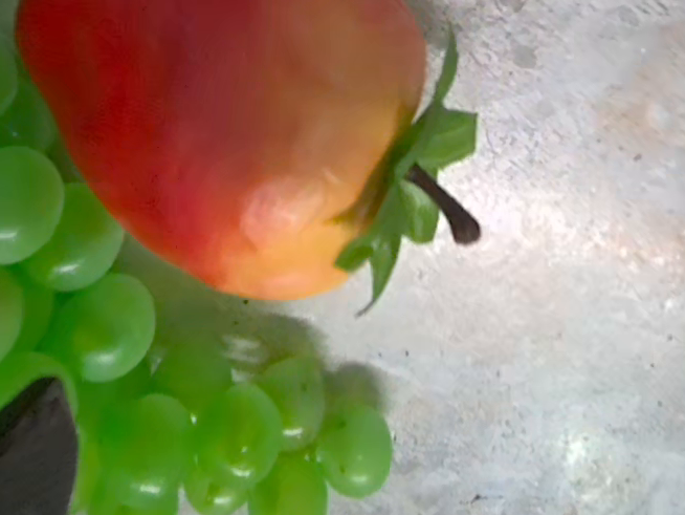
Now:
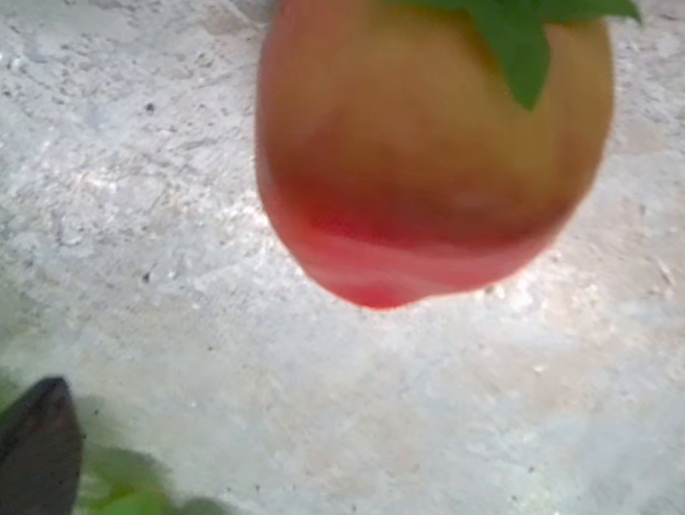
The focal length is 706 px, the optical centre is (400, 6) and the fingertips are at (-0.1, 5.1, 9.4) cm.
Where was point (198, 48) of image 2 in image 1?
out of view
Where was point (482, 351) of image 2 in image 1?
[628, 220]
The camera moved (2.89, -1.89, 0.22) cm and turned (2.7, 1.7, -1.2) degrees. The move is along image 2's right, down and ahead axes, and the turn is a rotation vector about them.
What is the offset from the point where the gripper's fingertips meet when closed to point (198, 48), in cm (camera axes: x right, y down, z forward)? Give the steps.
Match in image 1: out of view, so can't triangulate
Depth ≈ 14.1 cm
Right of the camera = (x - centre x) * depth / focal length = (198 - 400) * 14.1 / 706 = -4.0 cm
Down from the camera = (y - centre y) * depth / focal length = (48 - 6) * 14.1 / 706 = 0.8 cm
From the fingertips = (right, down, depth) - fingertips = (-4.0, 0.8, 14.1) - (-0.1, 5.1, 9.4) = (-3.9, -4.3, 4.7) cm
Is that point where the fingertips would close? no
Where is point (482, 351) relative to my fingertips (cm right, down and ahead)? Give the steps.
Match in image 1: (628, 220)
Lens distortion: small
Corrected for the turn = (628, 220) rotated by (-2.7, -1.7, 1.2) degrees = (604, 259)
Disparity in x = 604 - 482 = 122 px
Pixels from centre = 604 - 400 = 204 px
Depth = (focal length * move right - pixels from centre * move ahead) / disparity = (706 * 2.89 - 204 * 0.22) / 122 = (2040.34 - 44.88) / 122 = 1995.46 / 122 = 16.4 cm
Right of the camera ≈ 1.9 cm
Down from the camera ≈ 7.5 cm
From the fingertips = (right, down, depth) - fingertips = (1.9, 7.5, 16.4) - (-0.1, 5.1, 9.4) = (2.0, 2.4, 7.0) cm
Is that point where the fingertips would close? no
